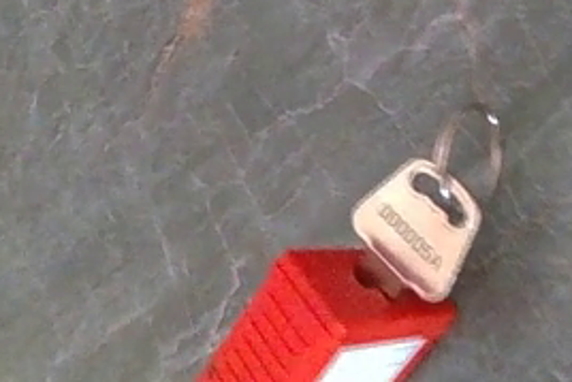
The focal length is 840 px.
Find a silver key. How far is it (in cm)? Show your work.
Pixel: (417, 227)
Edge pixels: (384, 179), (460, 271)
Size in pixels = √((460 − 384)² + (271 − 179)²) = 119 px
True size ≈ 2.3 cm
Depth = focal length × true size / size in pixels = 840 × 2.3 / 119 = 16.2 cm
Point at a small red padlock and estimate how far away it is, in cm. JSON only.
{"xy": [312, 365], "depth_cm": 15.0}
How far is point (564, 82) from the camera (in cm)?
16.3
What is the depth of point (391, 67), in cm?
18.8
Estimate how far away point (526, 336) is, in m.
0.16
